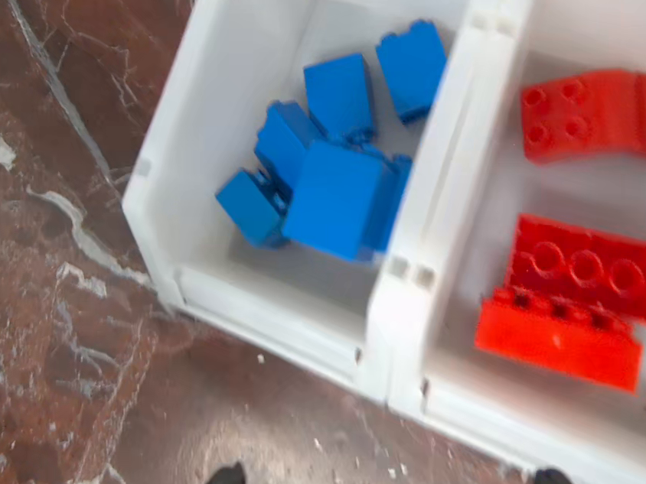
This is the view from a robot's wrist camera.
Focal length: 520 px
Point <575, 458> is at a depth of 7.5 in.
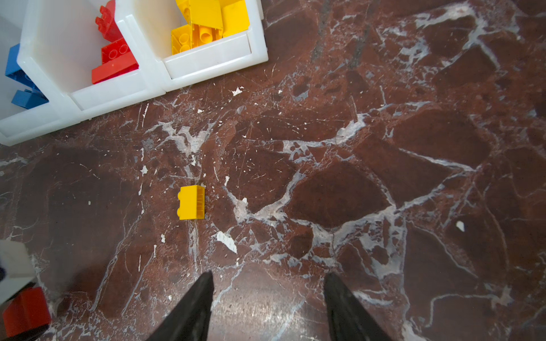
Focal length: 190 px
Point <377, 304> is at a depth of 6.2 in.
